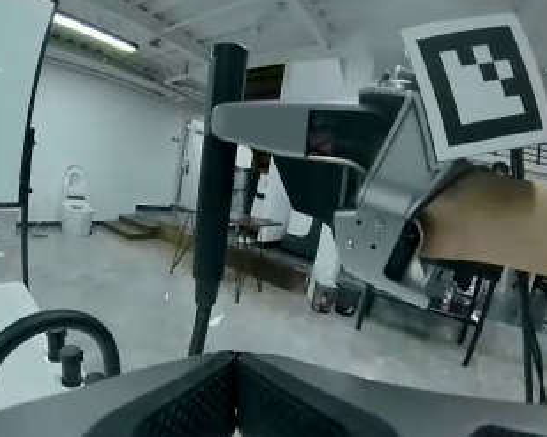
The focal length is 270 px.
**How far is the surface at (121, 314) located from the surface at (314, 126)? No need to be exact.**
Just about 2.1 m.

**For this image, determine the depth of the surface at (289, 39). No need to be exact.**
Roughly 3.0 m from the viewpoint.

**What depth does the camera see the surface at (121, 314) at? No need to be exact.**
It's roughly 1.7 m from the lens.

**How far back from the lens is the surface at (32, 241)? No need to be exact.**
About 2.6 m.

**Tell me if the surface at (96, 229) is nearer to the camera than 2 m. Write 1 for yes and 0 for no.**
0

**What's the distance to the surface at (232, 253) from the camera position? No need to be exact.**
3.4 m.

**What's the distance to the surface at (112, 177) from the camera position? No need to be exact.**
Estimated at 4.1 m.

